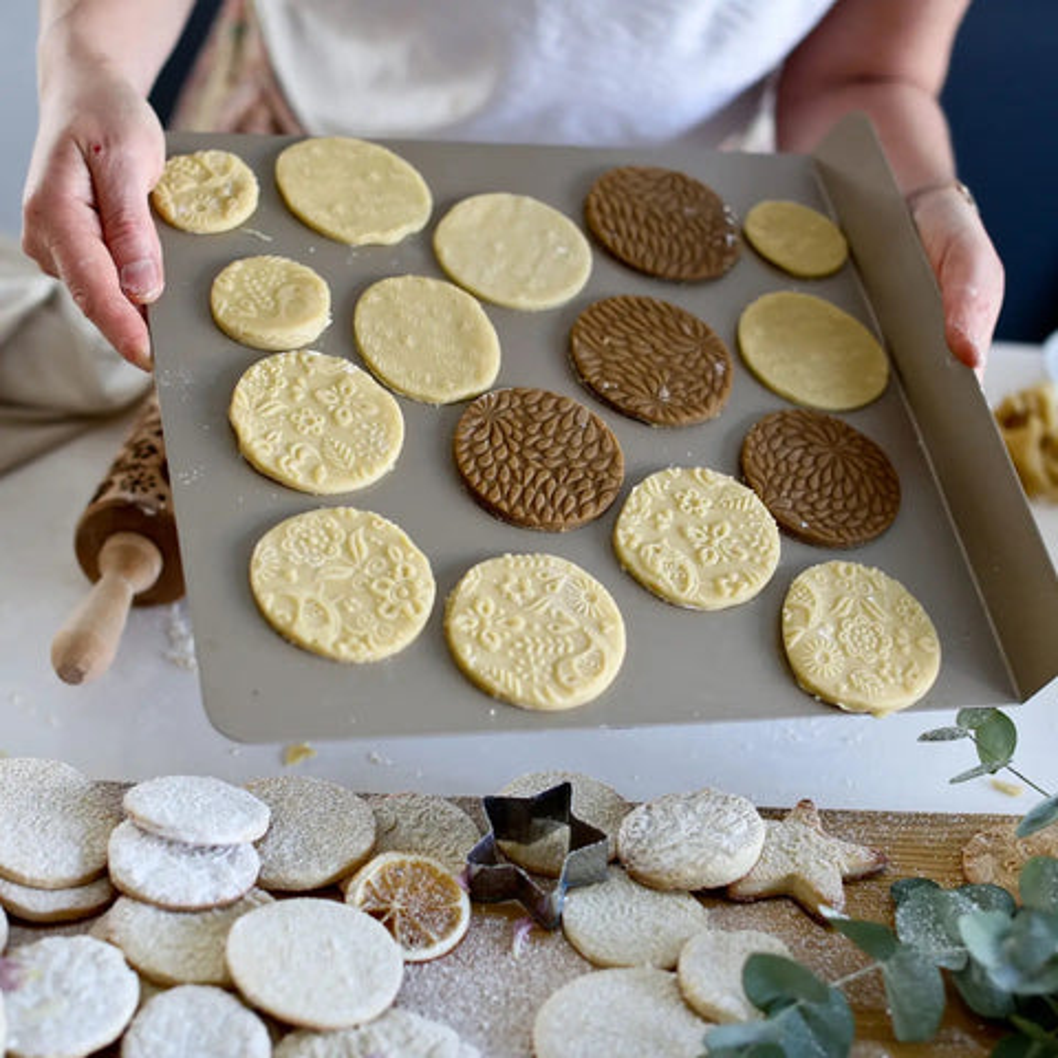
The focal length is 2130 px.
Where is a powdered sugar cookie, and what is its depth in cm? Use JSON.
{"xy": [314, 964], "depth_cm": 81.4}
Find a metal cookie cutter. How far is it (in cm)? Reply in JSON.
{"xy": [527, 832], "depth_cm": 88.8}
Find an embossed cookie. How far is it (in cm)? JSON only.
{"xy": [534, 631], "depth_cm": 89.2}
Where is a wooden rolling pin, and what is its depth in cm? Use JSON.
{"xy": [122, 552], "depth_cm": 97.7}
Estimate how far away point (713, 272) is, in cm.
104.2
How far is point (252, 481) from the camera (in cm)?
90.8
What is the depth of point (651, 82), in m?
1.139
